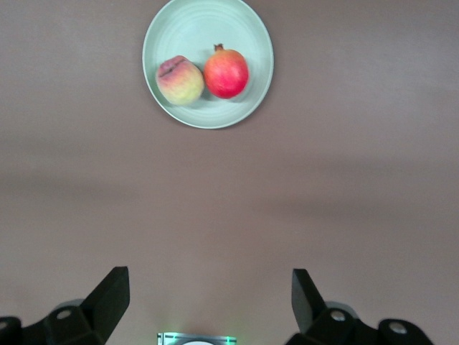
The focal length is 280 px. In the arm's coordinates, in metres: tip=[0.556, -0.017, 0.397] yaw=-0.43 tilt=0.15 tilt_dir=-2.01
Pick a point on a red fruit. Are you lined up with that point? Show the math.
Red fruit: at (225, 68)
Going straight down, the gripper lands at: (223, 153)
Error right in the picture ≈ 0.005 m
Error up in the picture ≈ 0.147 m
Picture right, in the arm's axes = (cos(yaw), sin(yaw)) = (cos(-0.43), sin(-0.43)) = (0.909, -0.417)
Picture up, in the arm's axes = (-sin(yaw), cos(yaw)) = (0.417, 0.909)
Move = error right × picture right + error up × picture up = 0.005 × (0.909, -0.417) + 0.147 × (0.417, 0.909) = (0.066, 0.132) m
Goal = tip + move = (0.556, -0.017) + (0.066, 0.132) = (0.622, 0.115) m
Distance to move = √(0.066² + 0.132²) = 0.148 m
Lined up (within 0.02 m)? 0.148 ≥ 0.02, so no
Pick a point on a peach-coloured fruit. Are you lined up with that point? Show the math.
Peach-coloured fruit: at (179, 78)
Going straight down, the gripper lands at: (223, 153)
Error right in the picture ≈ -0.067 m
Error up in the picture ≈ 0.131 m
Picture right, in the arm's axes = (cos(yaw), sin(yaw)) = (cos(-0.43), sin(-0.43)) = (0.909, -0.417)
Picture up, in the arm's axes = (-sin(yaw), cos(yaw)) = (0.417, 0.909)
Move = error right × picture right + error up × picture up = -0.067 × (0.909, -0.417) + 0.131 × (0.417, 0.909) = (-0.006, 0.147) m
Goal = tip + move = (0.556, -0.017) + (-0.006, 0.147) = (0.550, 0.130) m
Distance to move = √((-0.006)² + 0.147²) = 0.147 m
Lined up (within 0.02 m)? 0.147 ≥ 0.02, so no
